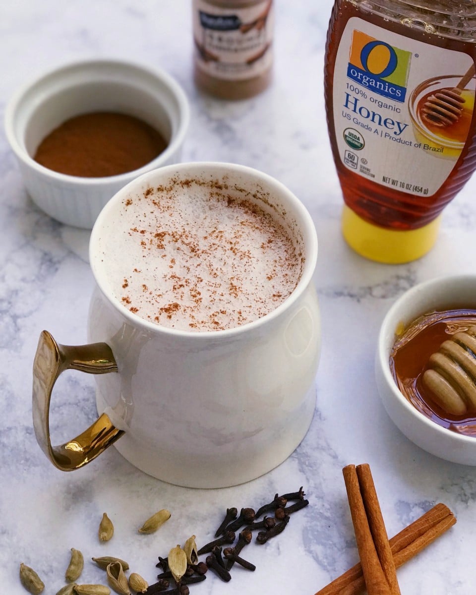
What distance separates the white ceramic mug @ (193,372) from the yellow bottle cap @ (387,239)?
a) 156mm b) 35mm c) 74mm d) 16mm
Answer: a) 156mm
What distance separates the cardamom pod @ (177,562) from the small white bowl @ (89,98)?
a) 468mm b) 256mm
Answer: b) 256mm
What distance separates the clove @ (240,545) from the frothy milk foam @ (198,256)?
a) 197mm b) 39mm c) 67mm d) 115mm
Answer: d) 115mm
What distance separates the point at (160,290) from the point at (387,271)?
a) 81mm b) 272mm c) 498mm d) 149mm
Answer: d) 149mm
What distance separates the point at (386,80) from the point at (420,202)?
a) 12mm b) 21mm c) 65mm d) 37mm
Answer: c) 65mm
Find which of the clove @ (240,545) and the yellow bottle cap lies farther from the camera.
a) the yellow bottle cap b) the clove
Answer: a) the yellow bottle cap
